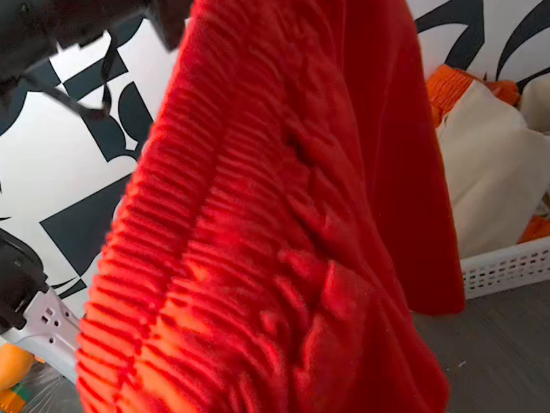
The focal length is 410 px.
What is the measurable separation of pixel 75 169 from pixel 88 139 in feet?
0.181

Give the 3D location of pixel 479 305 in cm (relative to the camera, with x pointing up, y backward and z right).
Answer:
(-12.7, -64.7, 25.6)

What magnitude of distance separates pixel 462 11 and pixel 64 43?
25.66 inches

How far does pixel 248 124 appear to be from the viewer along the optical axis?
3.44 inches

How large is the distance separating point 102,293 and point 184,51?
2.00 inches

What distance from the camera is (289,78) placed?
9.7cm

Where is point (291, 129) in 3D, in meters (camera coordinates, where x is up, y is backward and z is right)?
(0.015, -0.092, 0.002)

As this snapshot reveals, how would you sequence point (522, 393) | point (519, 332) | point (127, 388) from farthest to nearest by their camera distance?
point (519, 332) → point (522, 393) → point (127, 388)

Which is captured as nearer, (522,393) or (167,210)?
(167,210)

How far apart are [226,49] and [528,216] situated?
628 millimetres

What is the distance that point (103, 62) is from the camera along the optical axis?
575 millimetres

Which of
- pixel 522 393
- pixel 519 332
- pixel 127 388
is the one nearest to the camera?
pixel 127 388

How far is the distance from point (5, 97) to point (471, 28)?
69.7cm

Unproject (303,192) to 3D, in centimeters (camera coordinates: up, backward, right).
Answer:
(0.2, -8.8, 0.4)

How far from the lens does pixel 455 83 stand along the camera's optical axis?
690mm

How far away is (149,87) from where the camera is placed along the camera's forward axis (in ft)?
2.009

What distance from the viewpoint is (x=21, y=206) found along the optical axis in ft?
2.066

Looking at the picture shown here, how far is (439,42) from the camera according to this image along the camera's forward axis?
2.398ft

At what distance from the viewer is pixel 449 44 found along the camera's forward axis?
73.7cm

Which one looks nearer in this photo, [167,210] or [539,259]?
[167,210]

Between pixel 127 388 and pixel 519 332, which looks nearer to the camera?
pixel 127 388

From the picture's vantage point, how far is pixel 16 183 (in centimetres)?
61.0

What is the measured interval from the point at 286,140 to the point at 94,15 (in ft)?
0.557
